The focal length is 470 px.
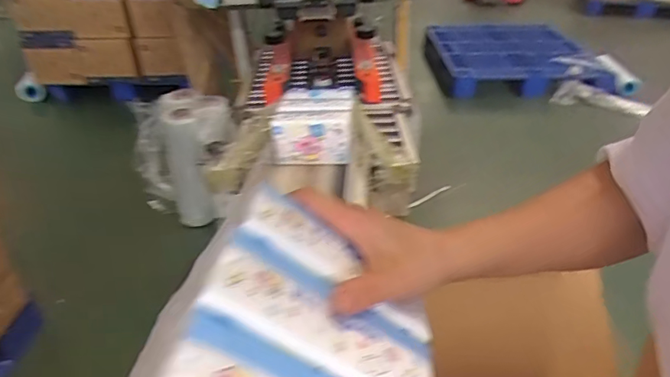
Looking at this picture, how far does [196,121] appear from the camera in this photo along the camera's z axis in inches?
75.93

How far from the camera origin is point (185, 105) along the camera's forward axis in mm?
2032

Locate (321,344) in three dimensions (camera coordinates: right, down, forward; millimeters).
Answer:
(-7, 77, 232)

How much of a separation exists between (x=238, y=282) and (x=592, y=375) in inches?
16.61

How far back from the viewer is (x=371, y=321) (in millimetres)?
266

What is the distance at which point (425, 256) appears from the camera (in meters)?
0.303

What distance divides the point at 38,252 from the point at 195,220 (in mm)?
616

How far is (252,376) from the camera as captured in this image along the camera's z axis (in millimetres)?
194

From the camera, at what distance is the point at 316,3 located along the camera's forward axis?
1.831 meters

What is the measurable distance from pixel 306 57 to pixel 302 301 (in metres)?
2.218

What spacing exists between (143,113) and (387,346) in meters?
2.077

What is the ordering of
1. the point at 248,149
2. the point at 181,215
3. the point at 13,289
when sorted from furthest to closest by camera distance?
the point at 181,215 → the point at 13,289 → the point at 248,149

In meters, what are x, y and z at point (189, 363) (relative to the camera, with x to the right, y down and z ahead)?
(-0.056, 0.068, 0.183)

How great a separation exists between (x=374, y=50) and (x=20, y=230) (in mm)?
1736

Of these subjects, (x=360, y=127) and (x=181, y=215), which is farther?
(x=181, y=215)

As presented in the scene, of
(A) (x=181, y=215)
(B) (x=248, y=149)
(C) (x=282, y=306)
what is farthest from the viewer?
(A) (x=181, y=215)

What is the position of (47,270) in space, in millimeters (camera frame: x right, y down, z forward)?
(-1152, 328, 1888)

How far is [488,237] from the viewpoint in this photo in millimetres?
331

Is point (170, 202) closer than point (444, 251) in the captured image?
No

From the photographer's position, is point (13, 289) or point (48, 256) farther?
point (48, 256)

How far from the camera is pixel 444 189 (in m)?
2.283

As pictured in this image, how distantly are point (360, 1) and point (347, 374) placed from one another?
164.2 centimetres

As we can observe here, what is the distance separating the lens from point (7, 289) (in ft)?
4.764
